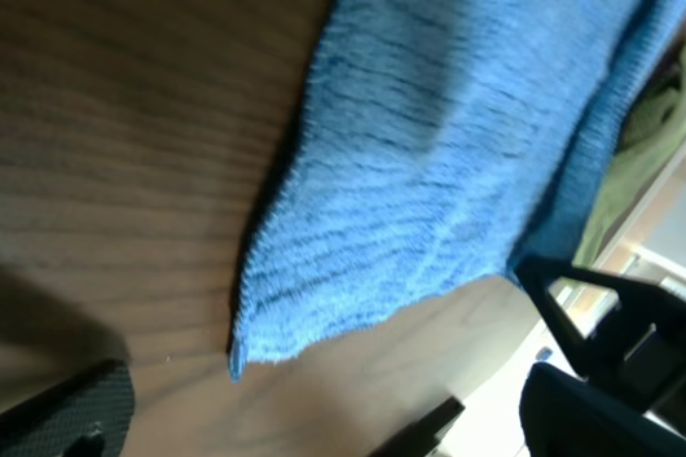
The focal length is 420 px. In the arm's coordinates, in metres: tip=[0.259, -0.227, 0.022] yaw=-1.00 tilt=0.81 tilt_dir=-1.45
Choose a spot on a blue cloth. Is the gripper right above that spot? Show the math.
Blue cloth: at (470, 92)
Spot straight below the gripper: (235, 298)
Offset right in the image ≈ 0.094 m
Offset up in the image ≈ 0.029 m
Image right, in the arm's axes = (cos(yaw), sin(yaw)) = (cos(-1.00), sin(-1.00)) = (0.540, -0.841)
Image up, in the arm's axes = (-sin(yaw), cos(yaw)) = (0.841, 0.540)
Move = offset right * image right + offset up * image up = 0.094 * (0.540, -0.841) + 0.029 * (0.841, 0.540) = (0.075, -0.063) m
Goal = tip + move = (0.259, -0.227) + (0.075, -0.063) = (0.334, -0.290) m
Distance to move = sqrt(0.075^2 + (-0.063)^2) = 0.098 m
Lined up (within 0.02 m)? 0.098 >= 0.02, so no
